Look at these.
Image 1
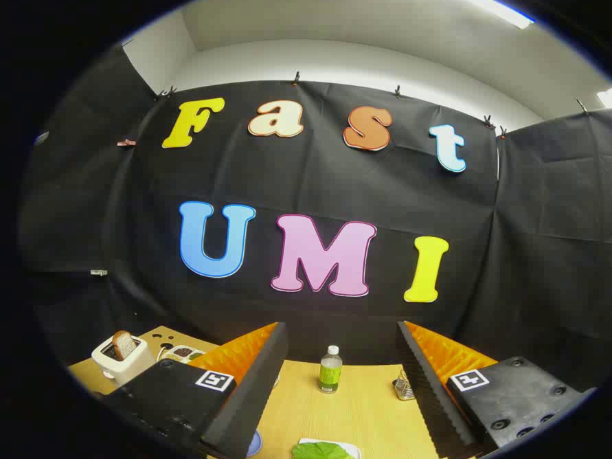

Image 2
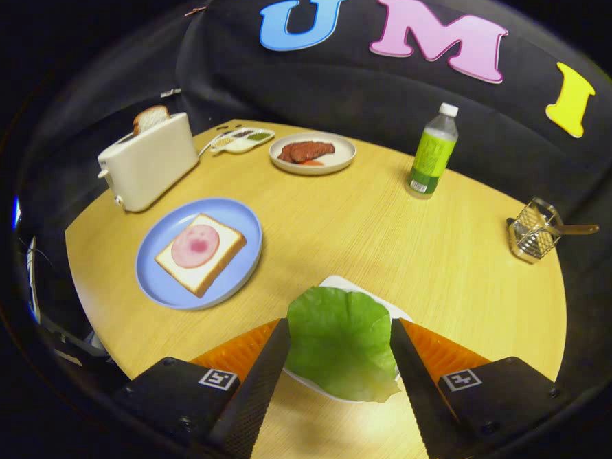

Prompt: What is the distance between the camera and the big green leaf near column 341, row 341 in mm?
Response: Approximately 194 mm

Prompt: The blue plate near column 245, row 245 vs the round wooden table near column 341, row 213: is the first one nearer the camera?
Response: Yep

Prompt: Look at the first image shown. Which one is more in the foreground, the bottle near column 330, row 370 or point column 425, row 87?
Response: The bottle near column 330, row 370

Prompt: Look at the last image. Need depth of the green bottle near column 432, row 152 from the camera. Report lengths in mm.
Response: Approximately 319 mm

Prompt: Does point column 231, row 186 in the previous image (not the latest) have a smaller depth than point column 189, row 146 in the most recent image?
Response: Nope

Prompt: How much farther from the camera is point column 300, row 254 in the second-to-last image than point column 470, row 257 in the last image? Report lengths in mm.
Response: 524 mm

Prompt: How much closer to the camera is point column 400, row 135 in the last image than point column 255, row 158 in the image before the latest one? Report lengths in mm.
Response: 301 mm

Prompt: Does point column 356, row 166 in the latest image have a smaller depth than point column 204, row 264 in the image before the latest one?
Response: Yep

